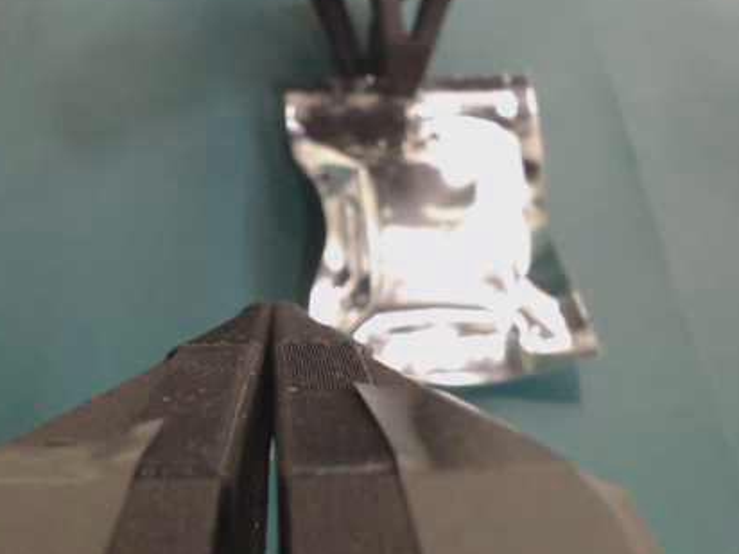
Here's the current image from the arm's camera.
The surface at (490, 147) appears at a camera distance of 21.1 in.
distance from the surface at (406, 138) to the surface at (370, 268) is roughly 3.1 in
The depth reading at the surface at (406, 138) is 21.0 in.
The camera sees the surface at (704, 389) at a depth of 18.1 in.
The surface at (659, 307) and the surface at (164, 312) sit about 8.2 in from each other.
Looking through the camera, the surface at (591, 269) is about 19.6 in away.
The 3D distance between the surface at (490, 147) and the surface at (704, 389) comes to 5.9 in.
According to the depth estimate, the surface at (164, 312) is 18.4 in from the camera.
